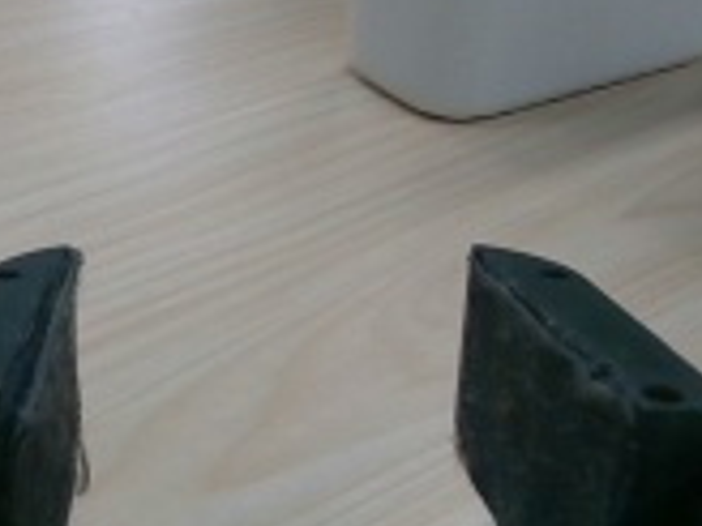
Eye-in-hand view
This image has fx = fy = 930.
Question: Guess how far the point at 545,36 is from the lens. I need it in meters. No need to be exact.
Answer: It's 0.32 meters away.

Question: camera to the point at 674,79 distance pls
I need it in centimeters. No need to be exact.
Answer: Approximately 37 centimeters.

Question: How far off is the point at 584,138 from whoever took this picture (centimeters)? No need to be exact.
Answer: Roughly 33 centimeters.

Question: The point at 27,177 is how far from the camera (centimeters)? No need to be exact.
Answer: 28 centimeters, roughly.

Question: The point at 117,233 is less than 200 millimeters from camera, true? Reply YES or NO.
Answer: NO

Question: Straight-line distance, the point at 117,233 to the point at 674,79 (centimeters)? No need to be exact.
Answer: I get 23 centimeters.

